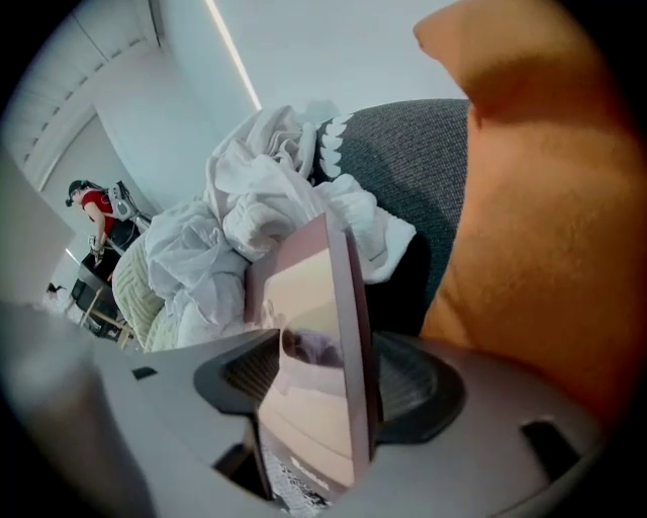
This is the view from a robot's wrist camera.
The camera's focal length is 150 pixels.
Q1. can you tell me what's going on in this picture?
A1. a gripper is holding a flat pinkish object near a pile of pale crumpled fabric on a dark grey seat, with a person standing in the background.

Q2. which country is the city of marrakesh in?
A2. marrakesh is in morocco.

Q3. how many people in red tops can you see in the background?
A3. there's just one.

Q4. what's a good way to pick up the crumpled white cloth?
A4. pinch a loose fold and lift it slowly so it doesn't drag the other fabric along.

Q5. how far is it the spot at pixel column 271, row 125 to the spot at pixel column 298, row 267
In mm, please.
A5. 203

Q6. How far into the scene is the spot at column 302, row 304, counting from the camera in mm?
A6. 86

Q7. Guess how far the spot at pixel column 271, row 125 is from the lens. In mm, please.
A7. 163

